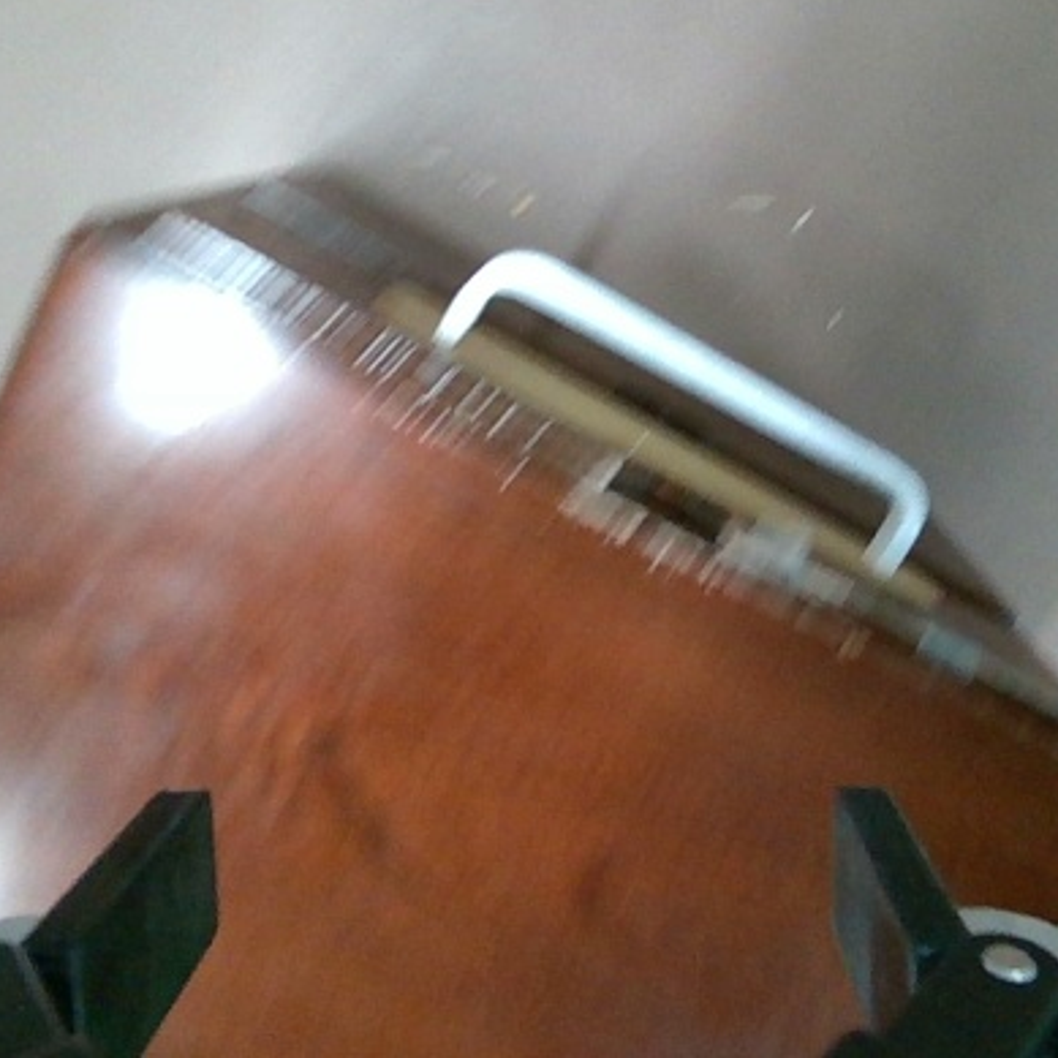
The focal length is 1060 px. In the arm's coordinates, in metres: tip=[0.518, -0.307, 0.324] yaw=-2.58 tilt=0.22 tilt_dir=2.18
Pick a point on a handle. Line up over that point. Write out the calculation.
Handle: pixel (537, 281)
Going straight down, the gripper lands at: (544, 515)
Offset right in the image ≈ -0.002 m
Offset up in the image ≈ 0.052 m
Image right, in the arm's axes = (cos(yaw), sin(yaw)) = (cos(-2.58), sin(-2.58)) = (-0.846, -0.533)
Image up, in the arm's axes = (-sin(yaw), cos(yaw)) = (0.533, -0.846)
Move = offset right × image right + offset up × image up = -0.002 × (-0.846, -0.533) + 0.052 × (0.533, -0.846) = (0.029, -0.043) m
New position = tip + move = (0.518, -0.307) + (0.029, -0.043) = (0.547, -0.350) m
Length of the move = √(0.029² + (-0.043)²) = 0.052 m
Lined up before the move (within 0.02 m)? 0.052 ≥ 0.02, so no
